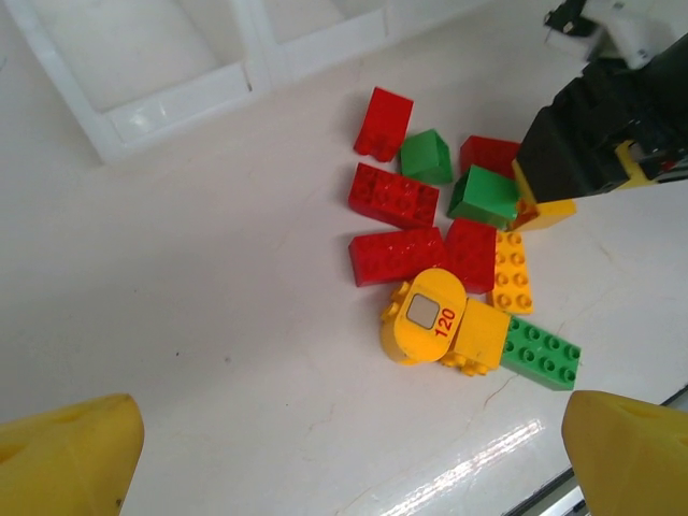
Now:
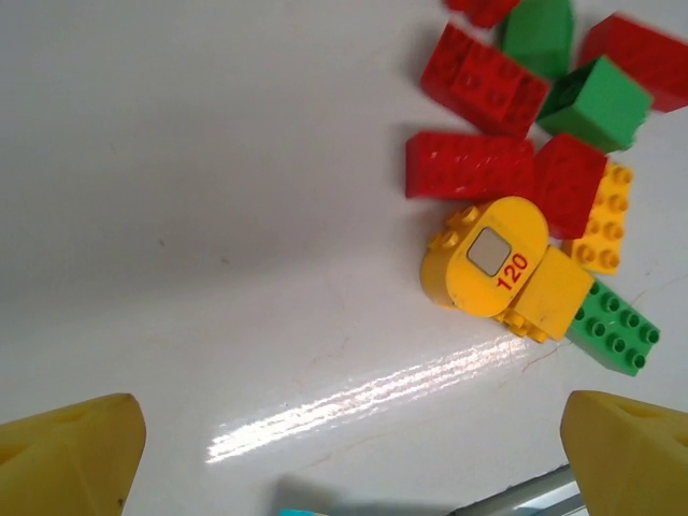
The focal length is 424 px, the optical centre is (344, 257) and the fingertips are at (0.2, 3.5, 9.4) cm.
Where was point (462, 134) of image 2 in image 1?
[386, 233]
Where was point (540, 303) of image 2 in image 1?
[473, 342]
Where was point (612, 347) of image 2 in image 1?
[544, 368]
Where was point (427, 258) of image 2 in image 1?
[383, 328]
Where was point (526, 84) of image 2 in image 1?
[422, 191]
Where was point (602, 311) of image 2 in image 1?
[528, 341]
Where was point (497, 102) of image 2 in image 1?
[404, 207]
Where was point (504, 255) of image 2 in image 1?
[435, 311]
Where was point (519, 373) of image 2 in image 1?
[482, 408]
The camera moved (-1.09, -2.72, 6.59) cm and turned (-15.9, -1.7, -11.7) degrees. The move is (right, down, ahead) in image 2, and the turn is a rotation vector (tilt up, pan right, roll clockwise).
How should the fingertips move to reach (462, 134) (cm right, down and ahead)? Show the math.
In image 1: (386, 233)
Lens distortion: small
Corrected for the turn = (386, 233) rotated by (15.9, 1.7, 11.7) degrees = (418, 122)
Shift in x = 418 − 462 = -44 px
Pixels from centre = 418 − 344 = 74 px
Depth = (focal length × move right − pixels from centre × move ahead) / shift = (424 × (-1.09) − 74 × 6.59) / (-44) = (-462.16 − 487.66) / (-44) = -949.82 / (-44) = 21.6 cm
Right of the camera = (x − centre x) × depth / focal length = (462 − 344) × 21.6 / 424 = 6.0 cm
Down from the camera = (y − centre y) × depth / focal length = (134 − 257) × 21.6 / 424 = -6.3 cm
From the fingertips = (right, down, depth) − fingertips = (6.0, -6.3, 21.6) − (0.2, 3.5, 9.4) = (5.8, -9.8, 12.2) cm
Would the fingertips close on that exact spot? no
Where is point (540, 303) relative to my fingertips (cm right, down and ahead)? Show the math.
In image 1: (473, 342)
Lens distortion: small
Corrected for the turn = (473, 342) rotated by (15.9, 1.7, 11.7) degrees = (476, 249)
Shift in x = 476 − 540 = -64 px
Pixels from centre = 476 − 344 = 132 px
Depth = (focal length × move right − pixels from centre × move ahead) / shift = (424 × (-1.09) − 132 × 6.59) / (-64) = (-462.16 − 869.88) / (-64) = -1332.04 / (-64) = 20.8 cm
Right of the camera = (x − centre x) × depth / focal length = (540 − 344) × 20.8 / 424 = 9.6 cm
Down from the camera = (y − centre y) × depth / focal length = (303 − 257) × 20.8 / 424 = 2.3 cm
From the fingertips = (right, down, depth) − fingertips = (9.6, 2.3, 20.8) − (0.2, 3.5, 9.4) = (9.4, -1.2, 11.4) cm
Would the fingertips close on that exact spot? no
